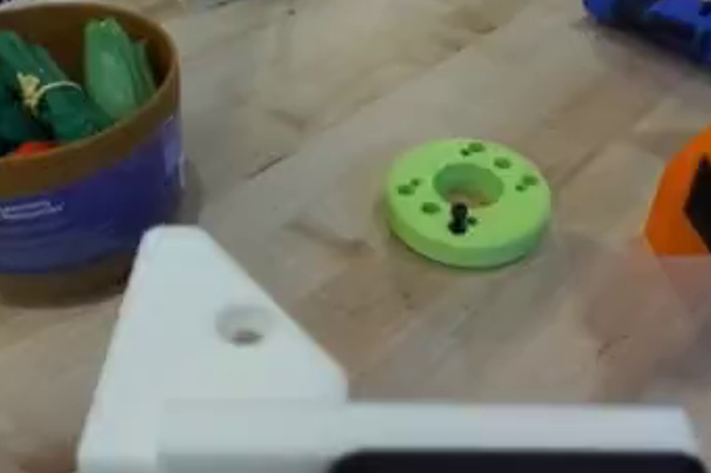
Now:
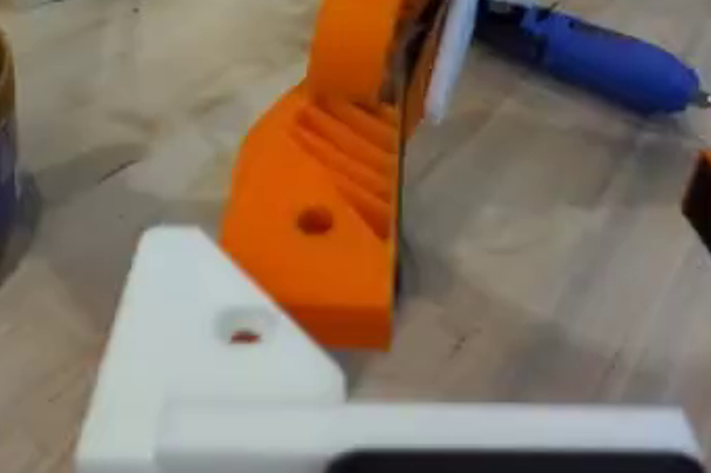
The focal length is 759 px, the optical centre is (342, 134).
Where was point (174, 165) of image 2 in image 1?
[323, 160]
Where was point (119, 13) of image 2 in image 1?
[277, 15]
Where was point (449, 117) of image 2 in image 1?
[601, 116]
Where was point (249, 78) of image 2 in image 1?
[396, 76]
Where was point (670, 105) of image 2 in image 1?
out of view
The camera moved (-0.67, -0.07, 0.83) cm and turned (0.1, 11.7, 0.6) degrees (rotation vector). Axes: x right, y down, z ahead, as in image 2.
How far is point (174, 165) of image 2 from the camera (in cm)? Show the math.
Match in image 1: (323, 160)
Lens distortion: small
Without the rotation = (323, 160) rotated by (-0.1, -11.7, -0.6) degrees = (165, 163)
Disparity in x = 165 - 174 = -9 px, too small to triangulate
Depth ≈ 43.9 cm
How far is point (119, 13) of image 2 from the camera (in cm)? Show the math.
Match in image 1: (277, 15)
Lens distortion: small
Without the rotation = (277, 15) rotated by (-0.1, -11.7, -0.6) degrees = (115, 13)
Disparity in x = 115 - 119 = -4 px, too small to triangulate
Depth ≈ 57.4 cm
